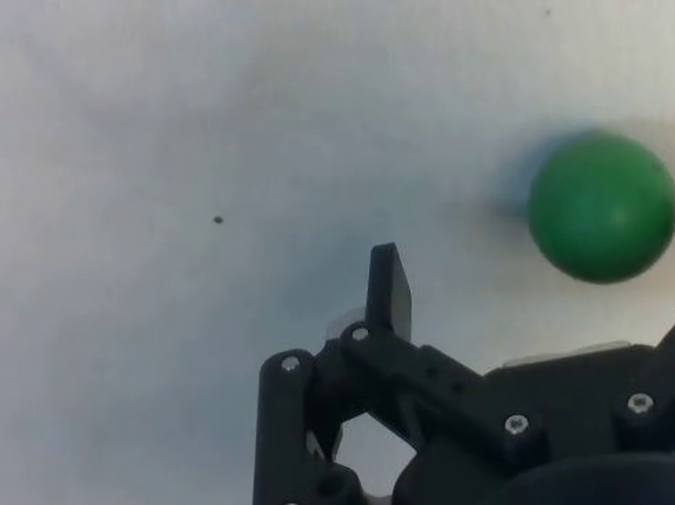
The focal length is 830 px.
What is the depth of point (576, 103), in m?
0.247
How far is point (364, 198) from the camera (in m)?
0.272
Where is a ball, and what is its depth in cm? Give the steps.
Pixel: (602, 208)
Opposite edges: (530, 180), (673, 235)
Apparent size = √((673 − 530)² + (235 − 180)²) = 153 px
Actual size ≈ 4.4 cm
Distance = focal length × actual size ÷ apparent size = 830 × 4.4 ÷ 153 = 23.9 cm
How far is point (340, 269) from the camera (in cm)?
29.1
